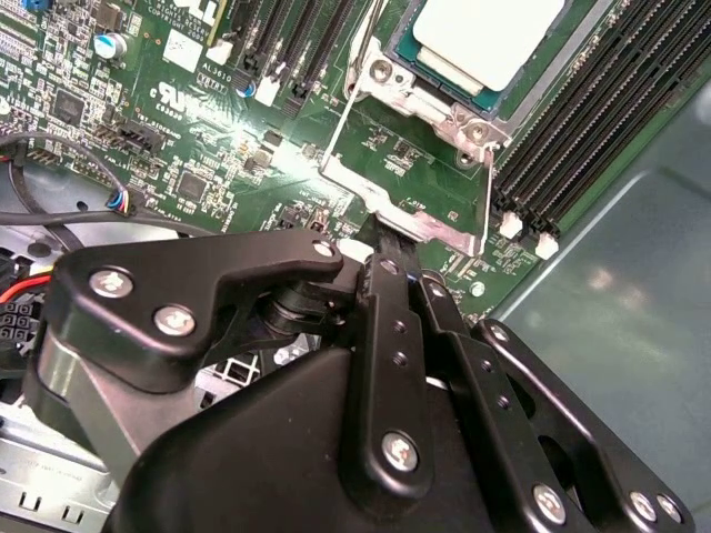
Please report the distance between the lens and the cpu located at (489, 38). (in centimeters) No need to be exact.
16 centimeters
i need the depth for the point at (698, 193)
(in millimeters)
156 millimeters
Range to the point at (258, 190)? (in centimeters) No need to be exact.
20 centimeters
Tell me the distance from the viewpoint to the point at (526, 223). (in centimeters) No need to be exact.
19 centimeters
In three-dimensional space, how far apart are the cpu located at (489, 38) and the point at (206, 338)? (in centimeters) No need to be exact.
15 centimeters
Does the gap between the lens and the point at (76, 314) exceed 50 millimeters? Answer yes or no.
yes
